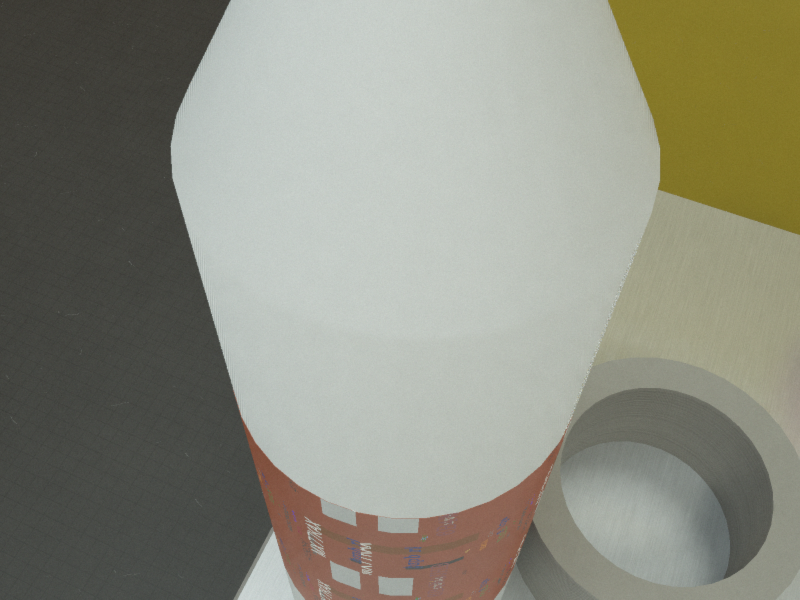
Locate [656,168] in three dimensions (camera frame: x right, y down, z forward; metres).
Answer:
(0.045, -0.023, 0.156)

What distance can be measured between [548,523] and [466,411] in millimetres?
168

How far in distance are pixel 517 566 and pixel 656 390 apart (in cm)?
8.8

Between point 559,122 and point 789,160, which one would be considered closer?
point 559,122

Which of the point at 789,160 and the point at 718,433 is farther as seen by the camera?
the point at 789,160

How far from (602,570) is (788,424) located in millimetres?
137

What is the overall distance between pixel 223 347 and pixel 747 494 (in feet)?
0.788

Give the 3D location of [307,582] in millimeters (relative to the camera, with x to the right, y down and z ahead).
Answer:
(-29, 88, 279)

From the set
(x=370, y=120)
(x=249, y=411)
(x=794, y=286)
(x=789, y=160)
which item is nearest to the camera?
(x=370, y=120)

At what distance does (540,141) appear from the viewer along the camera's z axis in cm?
12.8

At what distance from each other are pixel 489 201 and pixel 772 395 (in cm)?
31.4

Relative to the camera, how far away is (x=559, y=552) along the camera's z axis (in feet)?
1.008

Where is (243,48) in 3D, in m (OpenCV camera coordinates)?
(-0.023, -0.037, 0.132)

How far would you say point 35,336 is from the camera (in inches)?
44.90

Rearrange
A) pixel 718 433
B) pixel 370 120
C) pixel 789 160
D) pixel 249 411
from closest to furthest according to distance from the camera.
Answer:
pixel 370 120
pixel 249 411
pixel 718 433
pixel 789 160

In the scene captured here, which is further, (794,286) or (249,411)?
(794,286)

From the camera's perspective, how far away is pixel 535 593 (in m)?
0.342

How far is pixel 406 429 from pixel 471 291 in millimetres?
40

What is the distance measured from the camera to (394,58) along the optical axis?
118mm

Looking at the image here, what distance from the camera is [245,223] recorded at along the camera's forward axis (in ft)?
0.457

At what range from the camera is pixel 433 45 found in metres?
0.117

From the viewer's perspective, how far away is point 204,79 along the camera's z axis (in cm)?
14.6

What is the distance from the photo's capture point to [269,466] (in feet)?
0.704
